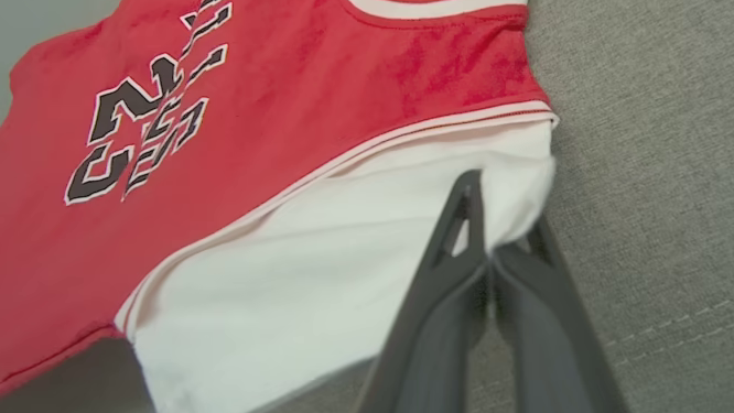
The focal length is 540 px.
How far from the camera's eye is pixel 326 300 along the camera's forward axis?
147 millimetres

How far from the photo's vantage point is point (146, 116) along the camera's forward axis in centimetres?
34.8

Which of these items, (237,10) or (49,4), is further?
(49,4)

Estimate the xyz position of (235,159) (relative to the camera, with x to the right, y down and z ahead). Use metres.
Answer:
(-0.058, -0.022, 0.257)

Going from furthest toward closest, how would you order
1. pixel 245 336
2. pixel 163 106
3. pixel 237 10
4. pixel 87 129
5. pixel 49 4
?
pixel 49 4 > pixel 87 129 > pixel 163 106 > pixel 237 10 > pixel 245 336

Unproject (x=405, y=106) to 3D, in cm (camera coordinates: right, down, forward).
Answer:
(1.5, -4.0, 21.6)

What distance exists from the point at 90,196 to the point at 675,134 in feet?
1.02

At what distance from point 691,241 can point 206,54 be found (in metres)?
0.27

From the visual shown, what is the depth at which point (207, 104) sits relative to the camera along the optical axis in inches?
11.41

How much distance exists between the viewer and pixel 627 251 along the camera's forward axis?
6.79 inches

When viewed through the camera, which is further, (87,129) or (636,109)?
(87,129)

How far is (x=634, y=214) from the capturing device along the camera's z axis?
17.2 centimetres

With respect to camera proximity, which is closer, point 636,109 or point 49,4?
point 636,109

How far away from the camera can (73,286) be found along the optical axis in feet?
0.95

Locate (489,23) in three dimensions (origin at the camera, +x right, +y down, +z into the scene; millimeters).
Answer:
(50, -74, 212)

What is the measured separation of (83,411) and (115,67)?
8.62 inches

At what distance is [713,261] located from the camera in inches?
6.25

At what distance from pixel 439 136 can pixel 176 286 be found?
9.3 cm

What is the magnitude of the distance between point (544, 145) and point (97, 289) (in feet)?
0.68

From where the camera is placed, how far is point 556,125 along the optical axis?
192mm

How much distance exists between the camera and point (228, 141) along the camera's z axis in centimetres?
26.5

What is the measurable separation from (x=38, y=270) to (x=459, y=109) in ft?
0.85

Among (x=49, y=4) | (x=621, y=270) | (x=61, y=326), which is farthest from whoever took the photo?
(x=49, y=4)
